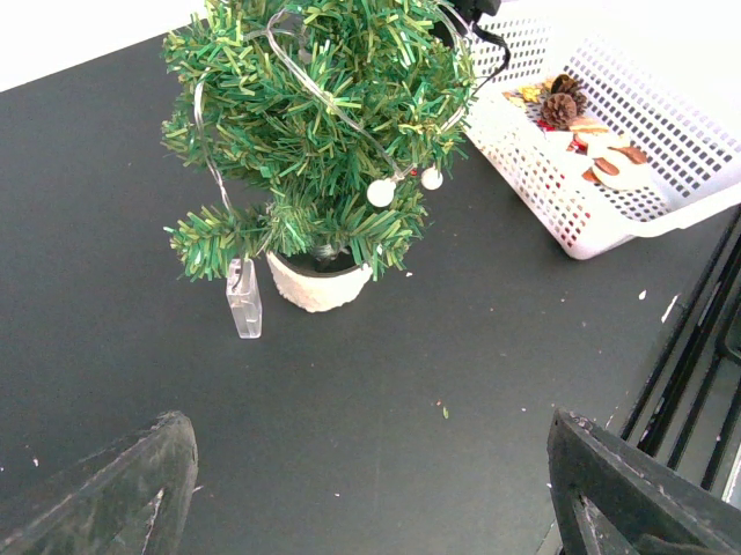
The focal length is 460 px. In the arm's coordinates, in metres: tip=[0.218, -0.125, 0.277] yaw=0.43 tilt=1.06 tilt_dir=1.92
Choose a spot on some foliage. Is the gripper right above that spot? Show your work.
Foliage: at (273, 139)
Spot straight below the gripper: (320, 545)
Gap right in the image ≈ -0.046 m
Gap up in the image ≈ 0.175 m
Image right, in the arm's axes = (cos(yaw), sin(yaw)) = (cos(0.43), sin(0.43)) = (0.909, 0.417)
Image up, in the arm's axes = (-sin(yaw), cos(yaw)) = (-0.417, 0.909)
Move = gap right · image right + gap up · image up = -0.046 · (0.909, 0.417) + 0.175 · (-0.417, 0.909) = (-0.115, 0.140) m
Goal = tip + move = (0.218, -0.125) + (-0.115, 0.140) = (0.103, 0.015) m
Length of the move = √((-0.115)² + 0.140²) = 0.181 m
Lined up (within 0.02 m)? 0.181 ≥ 0.02, so no
